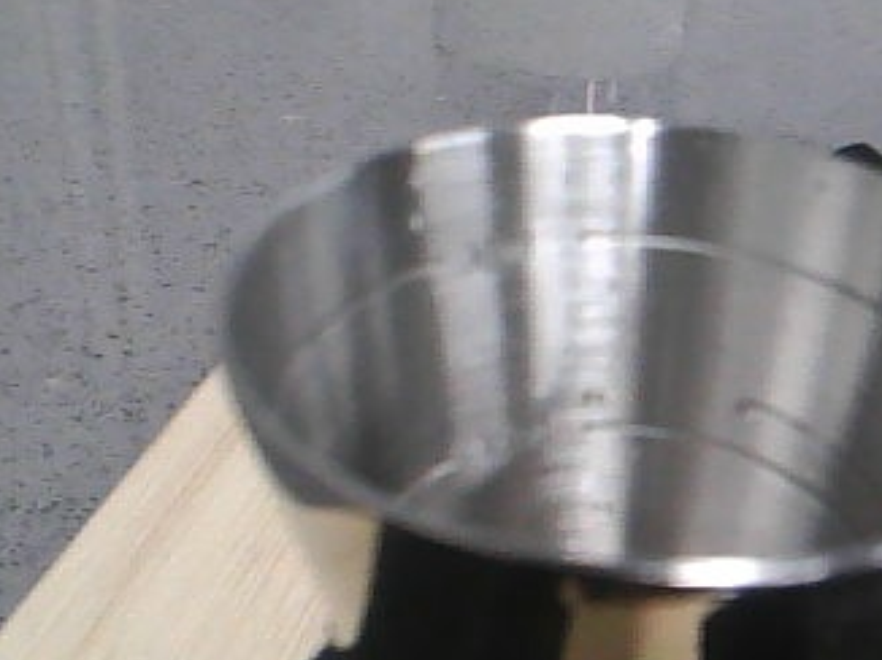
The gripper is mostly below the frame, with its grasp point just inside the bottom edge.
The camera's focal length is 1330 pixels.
### Determine the left-right offset of the jigger seen at (691, 415) from the fingertips. Reply in plain English.
Just about 0.7 cm to the right.

### What's the vertical misalignment between the gripper heading and the jigger seen at (691, 415), seen in the wrist cam? Reply in plain English.
Looks like 2.5 cm up.

